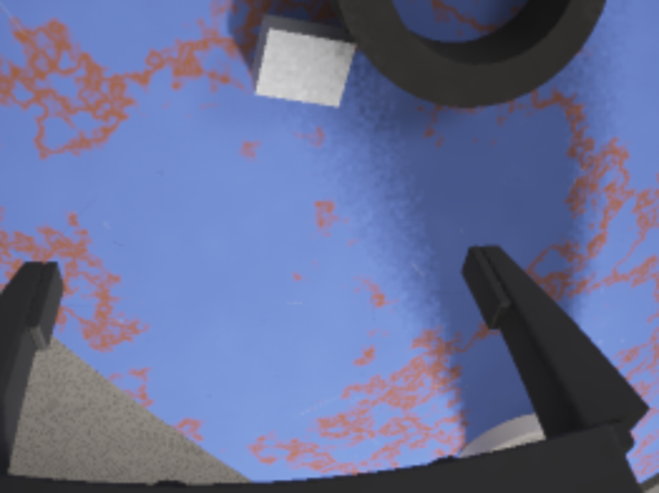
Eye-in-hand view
Q: What's the camera's distance to pixel [519, 66]? A rough figure will do.
A: 0.18 m
Q: What's the camera depth reading for the block at [303, 61]? A rough figure will do.
A: 0.17 m
Q: If I'm looking through this camera, how far away is pixel [86, 199]? A rough figure will do.
A: 0.21 m
Q: Please determine whether pixel [119, 46] is closer to the camera than pixel [157, 355]. (Y/N)
A: Y
Q: How long would a straight line from the block at [303, 61] to pixel [31, 84] be? A rough figure will do.
A: 0.10 m
